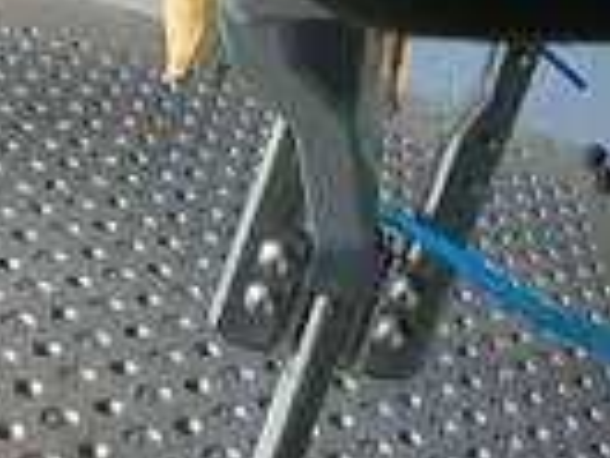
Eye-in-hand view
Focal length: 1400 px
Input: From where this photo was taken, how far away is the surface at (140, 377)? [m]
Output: 0.387 m.
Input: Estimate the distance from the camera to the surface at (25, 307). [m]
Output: 0.403 m.
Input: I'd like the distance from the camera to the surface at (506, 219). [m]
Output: 0.566 m.
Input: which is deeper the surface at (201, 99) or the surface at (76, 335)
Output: The surface at (201, 99).
